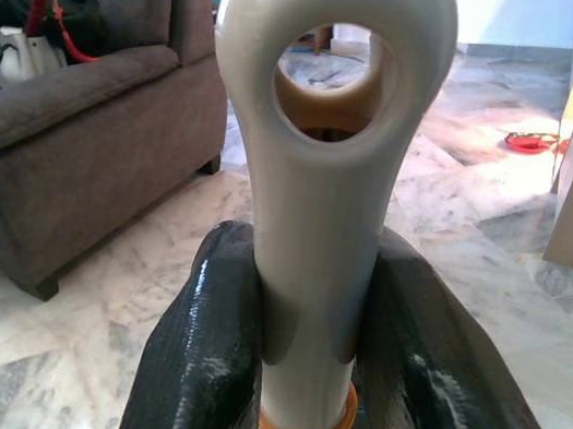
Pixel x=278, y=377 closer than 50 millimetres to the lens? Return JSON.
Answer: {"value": false}
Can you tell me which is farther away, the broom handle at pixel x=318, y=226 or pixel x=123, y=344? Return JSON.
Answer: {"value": "pixel x=123, y=344"}
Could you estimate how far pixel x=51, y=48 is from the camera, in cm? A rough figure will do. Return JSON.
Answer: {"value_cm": 118}
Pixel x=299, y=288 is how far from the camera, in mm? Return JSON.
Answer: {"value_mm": 72}
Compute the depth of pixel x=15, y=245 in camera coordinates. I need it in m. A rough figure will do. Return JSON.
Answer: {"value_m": 1.02}
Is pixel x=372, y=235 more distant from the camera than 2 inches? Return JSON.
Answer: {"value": true}
